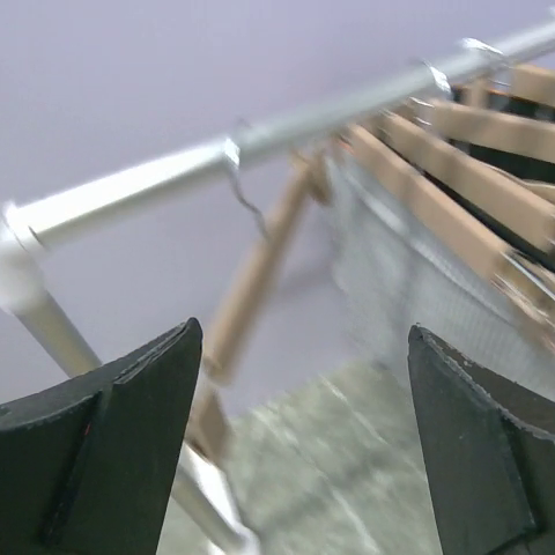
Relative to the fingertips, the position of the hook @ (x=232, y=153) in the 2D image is higher.
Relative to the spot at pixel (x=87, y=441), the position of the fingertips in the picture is higher.
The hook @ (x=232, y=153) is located 13 centimeters from the end effector's fingertips.
